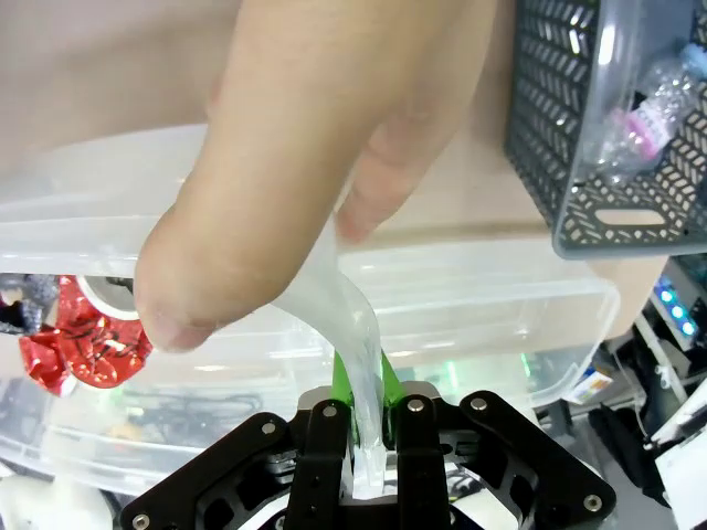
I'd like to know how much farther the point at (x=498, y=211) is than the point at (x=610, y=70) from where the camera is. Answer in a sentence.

The difference in camera distance, the point at (x=498, y=211) minus the point at (x=610, y=70), is 4.0 inches.

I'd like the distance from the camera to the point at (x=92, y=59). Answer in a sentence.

In this image, the depth of the point at (x=92, y=59) is roughly 9.6 inches.

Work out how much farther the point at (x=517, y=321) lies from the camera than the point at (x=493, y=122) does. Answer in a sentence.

The distance from the camera to the point at (x=517, y=321) minus the distance to the point at (x=493, y=122) comes out to 6.9 inches.

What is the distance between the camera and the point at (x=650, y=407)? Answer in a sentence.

Judging by eye, the point at (x=650, y=407) is 70.3 inches from the camera.

